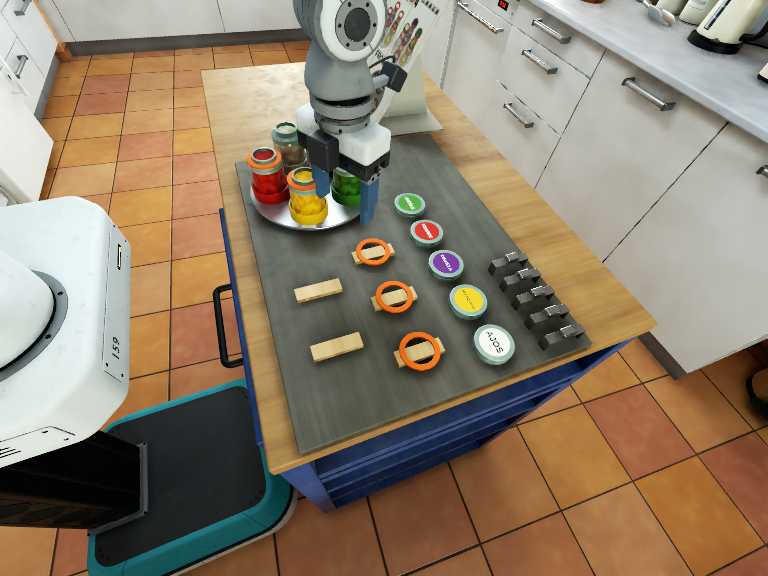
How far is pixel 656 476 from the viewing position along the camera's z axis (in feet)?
4.157

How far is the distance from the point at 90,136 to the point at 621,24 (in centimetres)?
293.0

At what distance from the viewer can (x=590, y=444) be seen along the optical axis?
131.7 centimetres

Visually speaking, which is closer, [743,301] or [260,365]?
[260,365]

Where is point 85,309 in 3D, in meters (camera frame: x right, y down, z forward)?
(-0.349, 0.025, 0.409)

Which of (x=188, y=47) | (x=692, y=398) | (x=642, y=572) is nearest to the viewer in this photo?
(x=642, y=572)

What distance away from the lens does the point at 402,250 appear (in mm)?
600

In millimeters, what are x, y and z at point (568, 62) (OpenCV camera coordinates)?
(809, -989, 1532)

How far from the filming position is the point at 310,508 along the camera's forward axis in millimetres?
1139

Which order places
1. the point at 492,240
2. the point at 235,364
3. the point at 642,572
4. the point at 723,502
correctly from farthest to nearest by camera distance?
the point at 723,502 > the point at 642,572 > the point at 492,240 > the point at 235,364

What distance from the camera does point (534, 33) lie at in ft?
5.439

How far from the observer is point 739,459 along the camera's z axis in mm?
1322

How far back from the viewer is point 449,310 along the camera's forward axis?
535 mm

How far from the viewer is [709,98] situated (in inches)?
42.41

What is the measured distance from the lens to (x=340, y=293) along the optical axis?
0.540m

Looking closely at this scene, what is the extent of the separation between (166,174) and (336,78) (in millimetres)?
2159

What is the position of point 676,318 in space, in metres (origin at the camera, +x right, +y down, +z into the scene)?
(1.150, 0.120, 1.374)

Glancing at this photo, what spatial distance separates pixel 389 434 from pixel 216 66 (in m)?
3.372

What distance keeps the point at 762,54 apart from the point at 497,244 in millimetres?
1626

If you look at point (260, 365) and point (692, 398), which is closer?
point (260, 365)

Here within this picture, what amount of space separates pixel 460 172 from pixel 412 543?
111.5 cm

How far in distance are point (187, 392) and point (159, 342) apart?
0.888ft
